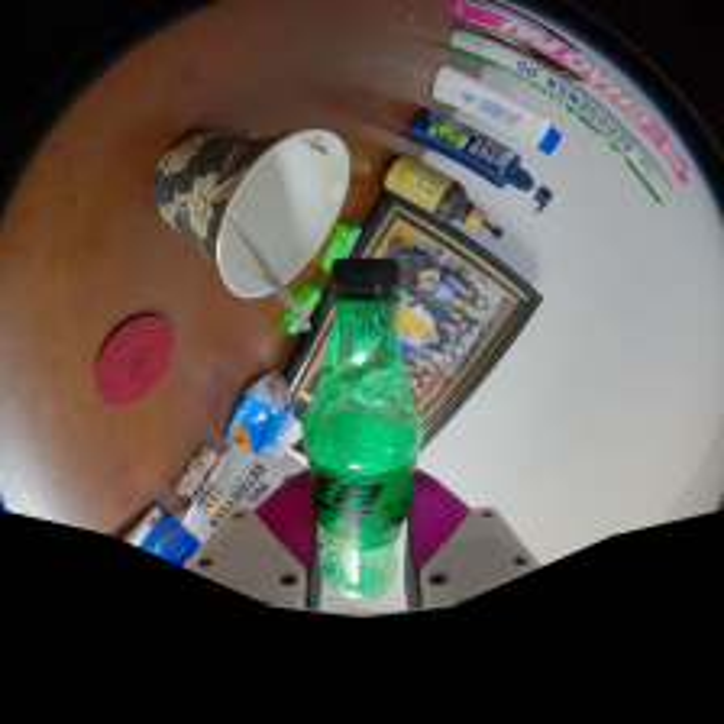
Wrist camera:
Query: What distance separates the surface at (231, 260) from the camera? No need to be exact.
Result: about 12 cm
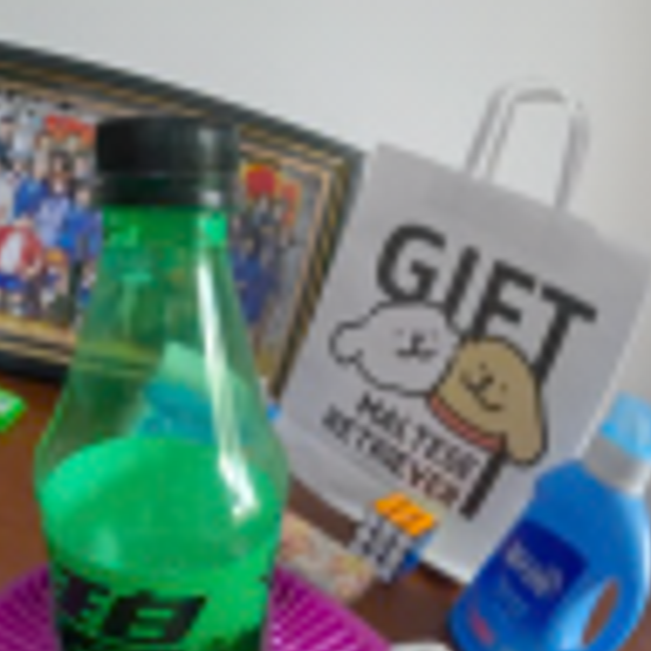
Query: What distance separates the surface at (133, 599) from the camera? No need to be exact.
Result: about 9 cm
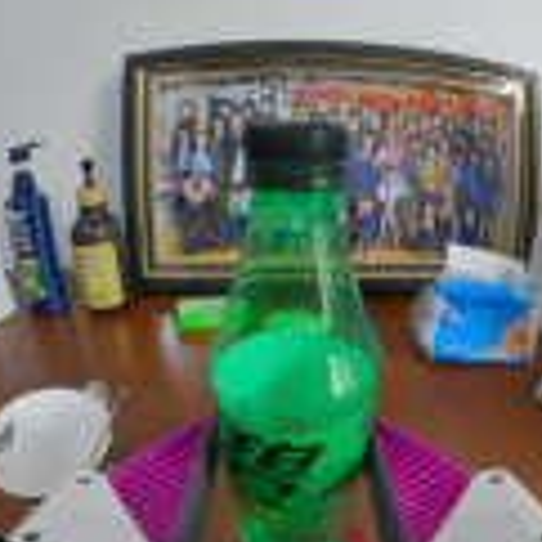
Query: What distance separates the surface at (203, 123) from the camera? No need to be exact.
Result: about 51 cm
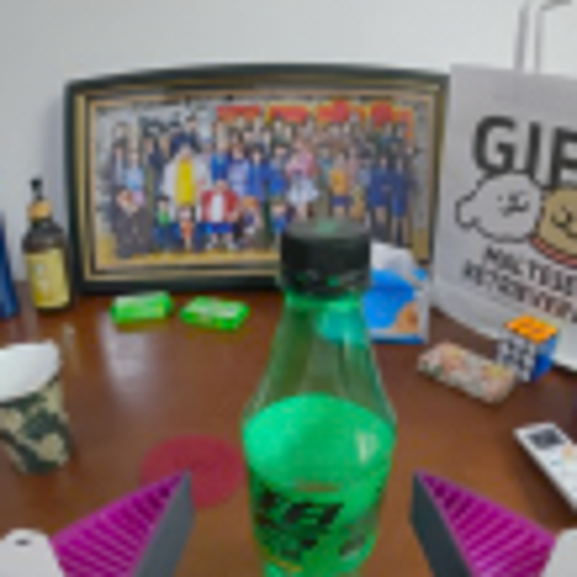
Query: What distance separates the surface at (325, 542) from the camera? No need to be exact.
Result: about 17 cm
